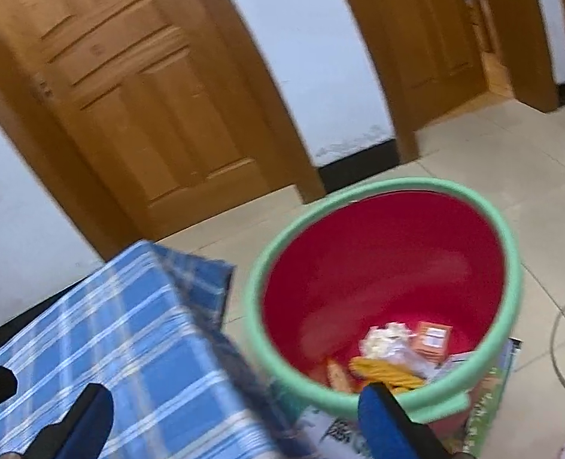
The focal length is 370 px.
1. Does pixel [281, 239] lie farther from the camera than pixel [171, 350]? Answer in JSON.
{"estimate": true}
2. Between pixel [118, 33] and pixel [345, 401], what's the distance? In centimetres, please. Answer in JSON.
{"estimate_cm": 150.0}
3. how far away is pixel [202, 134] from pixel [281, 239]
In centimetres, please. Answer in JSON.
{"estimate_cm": 123.5}
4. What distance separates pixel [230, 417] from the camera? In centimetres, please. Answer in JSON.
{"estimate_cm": 21.8}
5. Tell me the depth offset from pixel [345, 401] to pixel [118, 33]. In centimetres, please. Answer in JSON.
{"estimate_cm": 98.1}
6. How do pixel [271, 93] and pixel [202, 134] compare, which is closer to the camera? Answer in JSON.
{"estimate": "pixel [271, 93]"}
